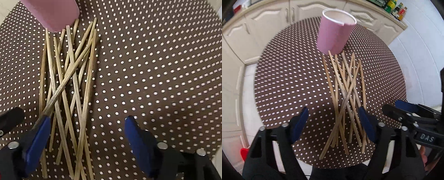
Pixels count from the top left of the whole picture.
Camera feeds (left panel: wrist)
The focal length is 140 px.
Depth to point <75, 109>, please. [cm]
20.3
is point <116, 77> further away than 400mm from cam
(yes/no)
No.
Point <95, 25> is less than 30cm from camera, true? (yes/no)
Yes.
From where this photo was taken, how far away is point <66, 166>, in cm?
18.5
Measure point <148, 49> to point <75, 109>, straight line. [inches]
5.7
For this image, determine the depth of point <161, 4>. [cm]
22.3
